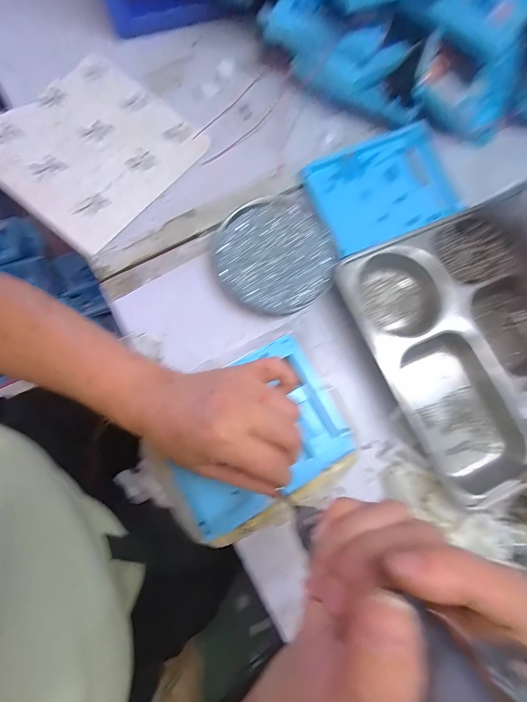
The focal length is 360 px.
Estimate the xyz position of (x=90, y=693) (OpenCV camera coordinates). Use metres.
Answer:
(-0.102, 0.201, 0.210)

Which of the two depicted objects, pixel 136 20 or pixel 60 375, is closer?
pixel 60 375

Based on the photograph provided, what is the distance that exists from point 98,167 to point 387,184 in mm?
351

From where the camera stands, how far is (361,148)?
44.1cm

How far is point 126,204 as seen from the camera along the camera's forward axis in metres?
0.42

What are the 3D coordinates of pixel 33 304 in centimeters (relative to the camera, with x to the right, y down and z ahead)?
(-19.2, -3.9, 29.9)

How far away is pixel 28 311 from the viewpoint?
0.29 m

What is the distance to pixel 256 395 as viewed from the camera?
246 mm

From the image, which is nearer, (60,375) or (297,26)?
(60,375)

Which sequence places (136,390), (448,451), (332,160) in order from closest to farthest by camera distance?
(136,390), (448,451), (332,160)

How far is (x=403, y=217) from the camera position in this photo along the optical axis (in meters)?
0.43

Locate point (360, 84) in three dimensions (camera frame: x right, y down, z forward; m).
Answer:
(0.117, -0.321, 0.430)

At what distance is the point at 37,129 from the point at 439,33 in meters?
0.48

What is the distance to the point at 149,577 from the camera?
38.1 cm

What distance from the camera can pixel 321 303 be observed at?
1.330 feet

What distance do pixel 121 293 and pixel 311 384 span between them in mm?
238

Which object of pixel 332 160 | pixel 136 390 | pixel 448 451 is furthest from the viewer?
pixel 332 160

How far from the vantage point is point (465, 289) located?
0.40 m

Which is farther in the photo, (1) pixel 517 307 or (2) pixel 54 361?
(1) pixel 517 307

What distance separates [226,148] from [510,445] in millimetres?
471

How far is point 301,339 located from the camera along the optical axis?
1.307ft

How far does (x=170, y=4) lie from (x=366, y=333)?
0.50 meters

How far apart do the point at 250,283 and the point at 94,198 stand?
0.21m
